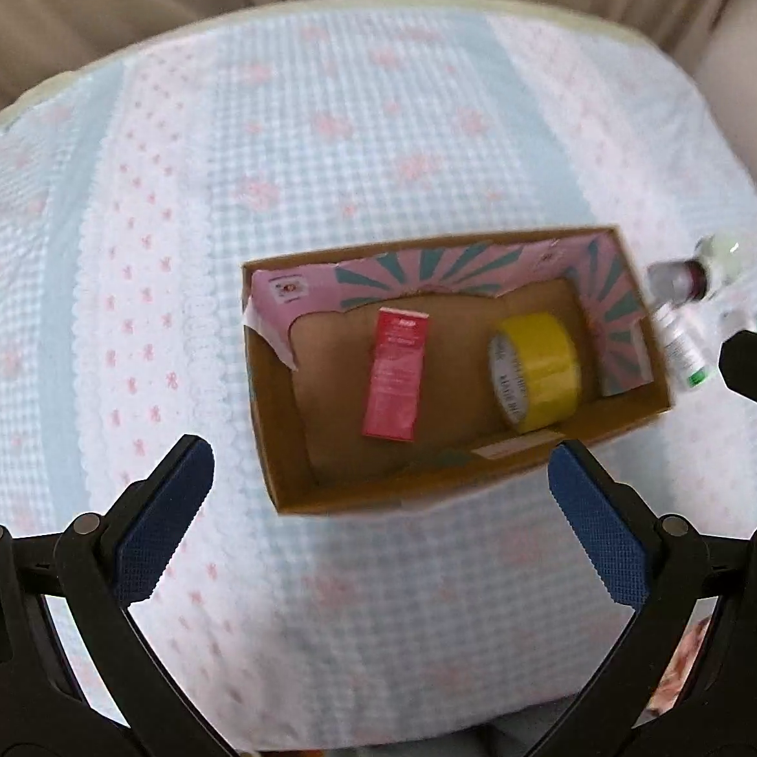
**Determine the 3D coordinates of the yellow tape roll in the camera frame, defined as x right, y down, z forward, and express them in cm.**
(11.7, 2.6, 27.8)

